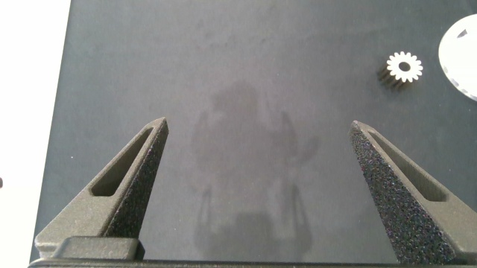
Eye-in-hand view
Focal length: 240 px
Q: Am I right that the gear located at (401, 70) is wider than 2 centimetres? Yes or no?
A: Yes.
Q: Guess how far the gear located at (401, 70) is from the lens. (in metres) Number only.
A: 0.300
